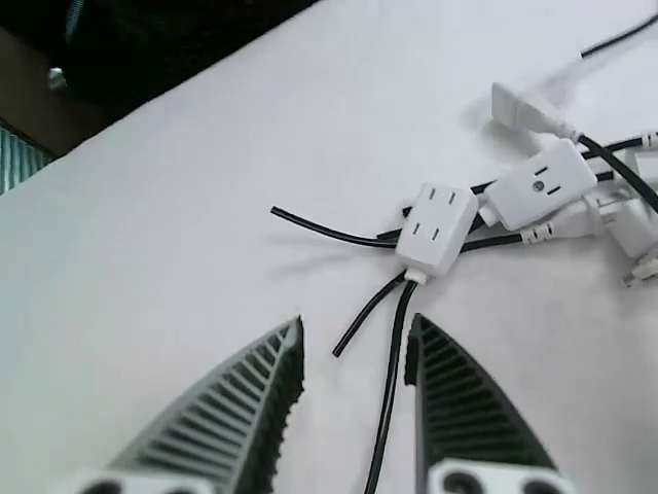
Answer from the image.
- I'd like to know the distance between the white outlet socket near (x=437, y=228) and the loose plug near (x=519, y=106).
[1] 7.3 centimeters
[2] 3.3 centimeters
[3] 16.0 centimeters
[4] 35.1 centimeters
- [1] 7.3 centimeters
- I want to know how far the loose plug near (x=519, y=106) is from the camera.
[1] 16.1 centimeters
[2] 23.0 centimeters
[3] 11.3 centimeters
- [2] 23.0 centimeters
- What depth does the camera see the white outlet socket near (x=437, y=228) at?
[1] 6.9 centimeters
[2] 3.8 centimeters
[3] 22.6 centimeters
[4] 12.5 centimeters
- [3] 22.6 centimeters
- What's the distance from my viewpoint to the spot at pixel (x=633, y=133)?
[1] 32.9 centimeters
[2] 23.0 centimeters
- [2] 23.0 centimeters
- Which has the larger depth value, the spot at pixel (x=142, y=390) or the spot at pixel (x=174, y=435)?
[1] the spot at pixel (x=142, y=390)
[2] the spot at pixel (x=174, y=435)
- [1] the spot at pixel (x=142, y=390)
